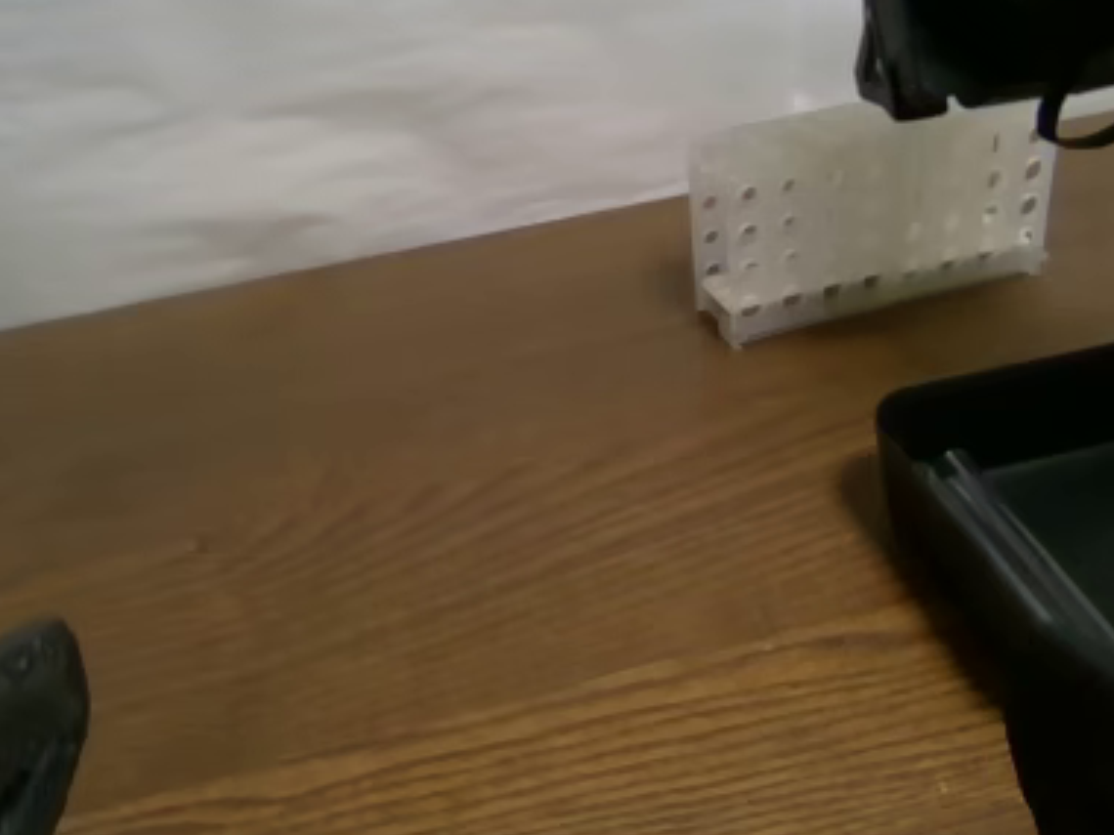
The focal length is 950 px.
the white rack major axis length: 18.4 centimetres.
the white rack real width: 10.2 centimetres.
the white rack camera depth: 46.0 centimetres.
